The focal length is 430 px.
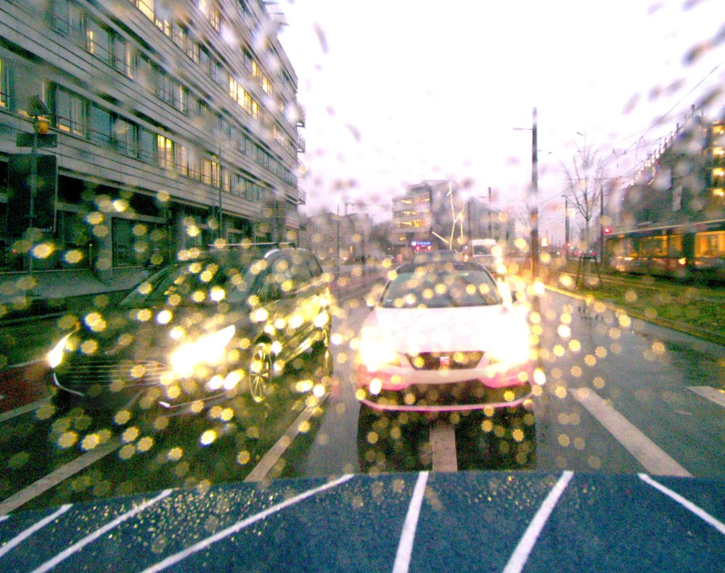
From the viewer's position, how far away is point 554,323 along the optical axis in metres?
9.20

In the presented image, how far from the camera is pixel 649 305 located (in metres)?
10.9

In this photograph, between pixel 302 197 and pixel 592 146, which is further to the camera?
pixel 302 197

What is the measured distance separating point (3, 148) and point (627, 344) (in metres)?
16.7

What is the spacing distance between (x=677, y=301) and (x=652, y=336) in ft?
21.6

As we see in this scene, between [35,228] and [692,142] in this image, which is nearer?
[35,228]

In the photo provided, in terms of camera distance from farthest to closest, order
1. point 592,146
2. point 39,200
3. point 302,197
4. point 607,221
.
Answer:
1. point 302,197
2. point 607,221
3. point 592,146
4. point 39,200

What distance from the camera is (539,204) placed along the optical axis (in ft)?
84.6

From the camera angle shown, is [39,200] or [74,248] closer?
[39,200]

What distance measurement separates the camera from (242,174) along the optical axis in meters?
31.8

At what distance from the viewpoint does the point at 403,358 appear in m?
3.85

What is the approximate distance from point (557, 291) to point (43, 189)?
622 inches

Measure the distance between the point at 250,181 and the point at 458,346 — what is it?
32.6 meters

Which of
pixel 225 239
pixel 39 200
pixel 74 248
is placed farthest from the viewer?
pixel 225 239

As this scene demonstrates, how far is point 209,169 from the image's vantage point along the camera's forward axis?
27.2 meters

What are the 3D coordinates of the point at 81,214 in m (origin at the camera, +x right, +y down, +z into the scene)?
(-10.55, -2.84, 18.11)

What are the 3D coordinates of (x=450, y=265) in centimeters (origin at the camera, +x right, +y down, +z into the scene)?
(281, -65, 1305)

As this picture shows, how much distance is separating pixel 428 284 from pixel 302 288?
7.23ft

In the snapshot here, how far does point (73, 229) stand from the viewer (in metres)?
18.5

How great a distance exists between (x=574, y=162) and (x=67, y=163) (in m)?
17.7

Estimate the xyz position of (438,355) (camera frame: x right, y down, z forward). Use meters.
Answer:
(0.70, 0.61, 3.78)

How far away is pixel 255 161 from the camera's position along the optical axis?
34351 mm

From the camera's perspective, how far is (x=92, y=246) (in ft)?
61.7
